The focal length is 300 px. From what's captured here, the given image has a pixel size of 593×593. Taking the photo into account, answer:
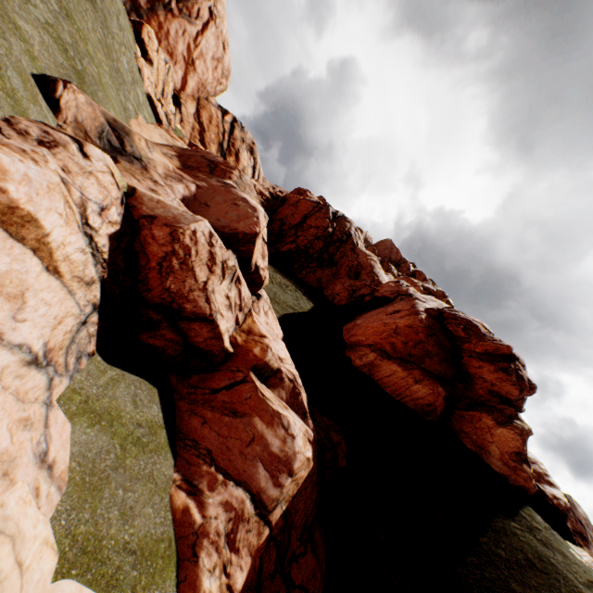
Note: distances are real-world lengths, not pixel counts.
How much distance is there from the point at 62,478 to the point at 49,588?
5.85ft

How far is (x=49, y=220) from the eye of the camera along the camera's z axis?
21.9ft

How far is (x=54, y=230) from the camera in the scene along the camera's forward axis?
270 inches

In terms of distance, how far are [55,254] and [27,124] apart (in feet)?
13.8

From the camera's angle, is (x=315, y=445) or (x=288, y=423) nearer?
(x=288, y=423)

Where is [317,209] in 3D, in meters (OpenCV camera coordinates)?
(2.76, -11.48, 39.28)

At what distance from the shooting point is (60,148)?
8.12m

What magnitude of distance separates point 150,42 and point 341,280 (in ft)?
110

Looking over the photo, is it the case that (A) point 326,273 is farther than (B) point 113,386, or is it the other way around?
(A) point 326,273

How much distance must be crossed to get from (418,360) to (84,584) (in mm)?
20030

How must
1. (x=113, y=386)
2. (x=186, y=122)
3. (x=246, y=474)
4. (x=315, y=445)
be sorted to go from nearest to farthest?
(x=113, y=386) → (x=246, y=474) → (x=315, y=445) → (x=186, y=122)

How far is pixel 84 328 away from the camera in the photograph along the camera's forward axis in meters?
8.30

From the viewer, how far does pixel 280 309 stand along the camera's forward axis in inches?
929

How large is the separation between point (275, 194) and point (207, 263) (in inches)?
1397

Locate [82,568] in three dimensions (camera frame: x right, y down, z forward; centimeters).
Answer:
(-424, 540, 589)

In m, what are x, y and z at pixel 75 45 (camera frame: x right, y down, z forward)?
(-9.81, -11.12, 13.16)

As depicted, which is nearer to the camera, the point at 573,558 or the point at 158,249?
the point at 158,249

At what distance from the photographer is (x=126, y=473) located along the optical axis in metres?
7.73

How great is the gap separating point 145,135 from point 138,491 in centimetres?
2209

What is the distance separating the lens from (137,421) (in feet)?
29.3

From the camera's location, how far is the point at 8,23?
30.0ft

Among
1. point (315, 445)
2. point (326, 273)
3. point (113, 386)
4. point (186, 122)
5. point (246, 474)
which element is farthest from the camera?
point (186, 122)

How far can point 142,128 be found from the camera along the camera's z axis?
2091cm
